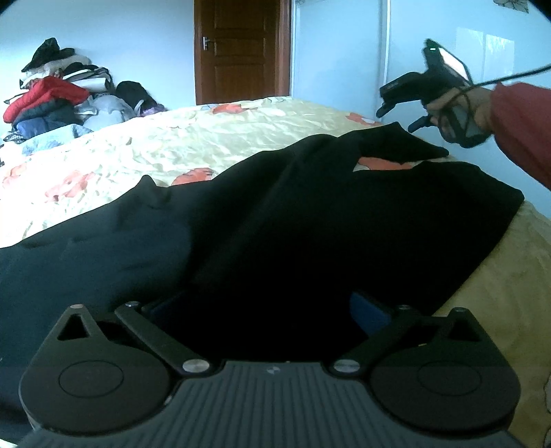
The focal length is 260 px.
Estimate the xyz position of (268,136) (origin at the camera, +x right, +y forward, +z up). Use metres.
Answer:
(-0.009, 0.399, 0.155)

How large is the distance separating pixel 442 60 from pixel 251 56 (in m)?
2.370

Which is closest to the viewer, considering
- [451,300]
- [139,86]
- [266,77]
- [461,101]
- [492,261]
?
[451,300]

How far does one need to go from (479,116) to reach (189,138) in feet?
1.447

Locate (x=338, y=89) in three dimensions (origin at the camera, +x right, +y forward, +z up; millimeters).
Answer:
(297, 1019, 646)

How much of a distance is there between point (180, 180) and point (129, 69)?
2271 mm

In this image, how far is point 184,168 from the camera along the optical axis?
0.301 meters

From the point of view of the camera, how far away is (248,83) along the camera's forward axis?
2.195 metres

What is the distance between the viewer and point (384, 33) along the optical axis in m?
0.668

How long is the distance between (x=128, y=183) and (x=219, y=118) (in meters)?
0.303

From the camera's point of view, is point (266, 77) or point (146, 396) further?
point (266, 77)

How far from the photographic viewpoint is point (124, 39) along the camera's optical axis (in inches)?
57.93

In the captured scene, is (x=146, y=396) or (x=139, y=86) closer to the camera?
(x=146, y=396)

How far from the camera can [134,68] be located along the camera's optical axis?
1683mm

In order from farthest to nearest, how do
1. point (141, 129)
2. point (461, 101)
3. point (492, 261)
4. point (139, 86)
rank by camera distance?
point (139, 86)
point (141, 129)
point (461, 101)
point (492, 261)

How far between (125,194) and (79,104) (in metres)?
1.894

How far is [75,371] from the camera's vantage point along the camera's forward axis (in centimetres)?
4.5

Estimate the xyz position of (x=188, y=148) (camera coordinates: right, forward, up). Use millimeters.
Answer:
(-130, 361, 127)

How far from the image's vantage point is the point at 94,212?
0.188 metres

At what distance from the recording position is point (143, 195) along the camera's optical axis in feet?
0.674

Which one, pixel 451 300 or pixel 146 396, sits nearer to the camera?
pixel 146 396

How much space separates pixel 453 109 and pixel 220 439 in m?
0.392

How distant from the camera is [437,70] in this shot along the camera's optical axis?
9.64 inches
